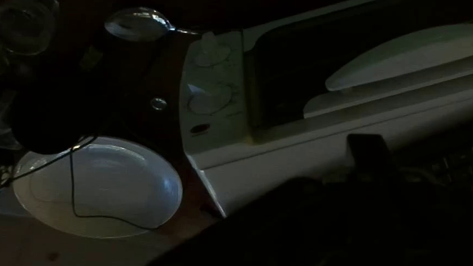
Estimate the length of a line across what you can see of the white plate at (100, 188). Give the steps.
Physical span ~ 22.5 cm
Edge pixels: (23, 207), (177, 173)
Span in the image = sqrt((177 - 23)**2 + (207 - 173)**2) = 158 px
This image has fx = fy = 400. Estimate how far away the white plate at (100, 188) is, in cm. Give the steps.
Depth = focal length * physical span / span in the image = 400 * 22.5 / 158 = 57.0 cm
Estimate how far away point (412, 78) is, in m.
0.302
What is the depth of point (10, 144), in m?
0.474
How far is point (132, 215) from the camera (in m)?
0.623
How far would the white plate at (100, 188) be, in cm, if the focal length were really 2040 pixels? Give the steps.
Depth = focal length * physical span / span in the image = 2040 * 22.5 / 158 = 290.5 cm
